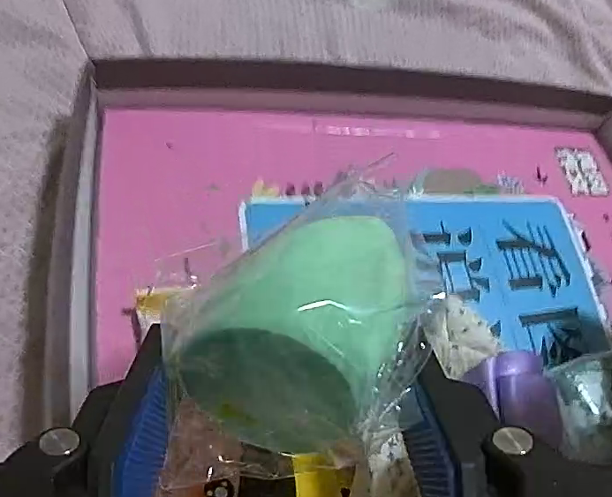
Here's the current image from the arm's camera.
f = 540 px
dist pixel (293, 54) to pixel (45, 452) (meters) ... 0.23
nearer to lens (pixel (119, 342) / pixel (407, 126)) ... pixel (119, 342)
less depth (pixel (45, 452) vs pixel (12, 94)) ... pixel (45, 452)
pixel (293, 54) depth estimate (meters) ... 0.26
pixel (453, 262) z-depth (meters) ... 0.23
pixel (148, 51) distance from viewpoint (meters) ... 0.24
